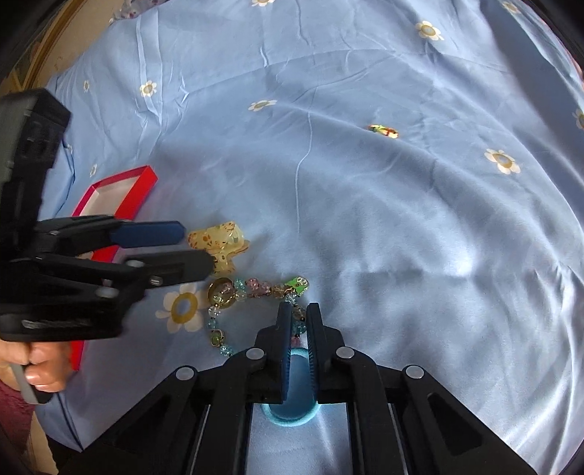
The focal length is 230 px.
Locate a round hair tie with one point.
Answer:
(292,404)

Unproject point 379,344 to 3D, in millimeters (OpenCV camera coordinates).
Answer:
(45, 54, 101)

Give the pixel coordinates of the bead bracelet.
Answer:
[251, 289]

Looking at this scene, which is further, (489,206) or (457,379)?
(489,206)

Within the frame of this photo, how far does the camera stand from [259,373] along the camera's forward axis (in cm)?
6.9

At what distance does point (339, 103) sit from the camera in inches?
10.28

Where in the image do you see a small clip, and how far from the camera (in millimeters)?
(383, 131), 192 millimeters

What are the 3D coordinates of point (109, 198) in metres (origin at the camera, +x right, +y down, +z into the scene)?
(-0.321, -0.074, 0.302)

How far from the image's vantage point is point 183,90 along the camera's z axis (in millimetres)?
384

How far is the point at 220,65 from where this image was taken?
355 mm

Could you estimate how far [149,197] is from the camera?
10.61 inches

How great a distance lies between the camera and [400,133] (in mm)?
201

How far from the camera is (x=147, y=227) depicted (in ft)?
0.473

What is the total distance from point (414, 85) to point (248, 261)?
0.334 m

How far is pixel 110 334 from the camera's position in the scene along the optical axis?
6.2cm

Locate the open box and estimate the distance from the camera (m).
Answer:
(117,196), 0.294 m

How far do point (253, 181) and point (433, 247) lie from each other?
15.8 centimetres

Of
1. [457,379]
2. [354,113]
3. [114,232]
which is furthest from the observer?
[354,113]

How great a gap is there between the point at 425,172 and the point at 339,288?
0.111 m

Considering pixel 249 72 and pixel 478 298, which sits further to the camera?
pixel 249 72

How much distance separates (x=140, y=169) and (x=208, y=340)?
279 millimetres
